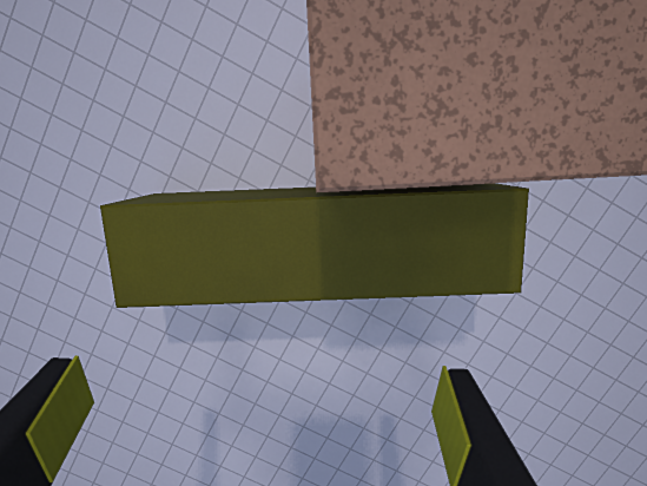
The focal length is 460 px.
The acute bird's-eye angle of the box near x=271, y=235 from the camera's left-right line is 2°.
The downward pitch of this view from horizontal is 80°.
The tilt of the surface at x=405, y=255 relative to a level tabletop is 0°.
